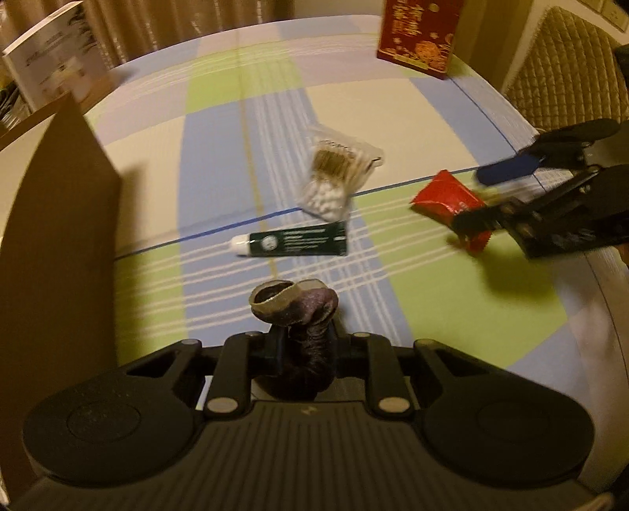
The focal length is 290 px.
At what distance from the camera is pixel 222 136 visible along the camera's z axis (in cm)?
27.5

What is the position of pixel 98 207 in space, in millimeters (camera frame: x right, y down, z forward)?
(-176, -37, 195)

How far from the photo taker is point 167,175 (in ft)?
0.831

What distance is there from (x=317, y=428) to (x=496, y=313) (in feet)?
0.628

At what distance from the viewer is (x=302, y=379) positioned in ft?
0.372

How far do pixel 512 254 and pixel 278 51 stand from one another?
409mm

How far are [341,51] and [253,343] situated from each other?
0.430 m

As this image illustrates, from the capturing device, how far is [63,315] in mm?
120

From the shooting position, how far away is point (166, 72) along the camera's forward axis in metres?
0.358

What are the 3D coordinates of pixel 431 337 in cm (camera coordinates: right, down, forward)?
(8.0, 5.8, 18.1)

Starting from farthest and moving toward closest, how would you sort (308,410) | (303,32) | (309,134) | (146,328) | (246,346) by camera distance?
(303,32)
(309,134)
(146,328)
(246,346)
(308,410)

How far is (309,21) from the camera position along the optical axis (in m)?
0.438

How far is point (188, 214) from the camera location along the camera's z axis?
0.757ft

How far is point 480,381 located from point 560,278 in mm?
228

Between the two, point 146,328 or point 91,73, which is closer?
point 146,328

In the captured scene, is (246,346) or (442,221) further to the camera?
(442,221)

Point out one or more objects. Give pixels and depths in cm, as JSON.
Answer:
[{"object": "dark purple rolled sock", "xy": [305, 315], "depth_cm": 12.0}, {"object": "green tube", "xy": [295, 244], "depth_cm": 20.4}]

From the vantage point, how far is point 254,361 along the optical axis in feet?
0.318
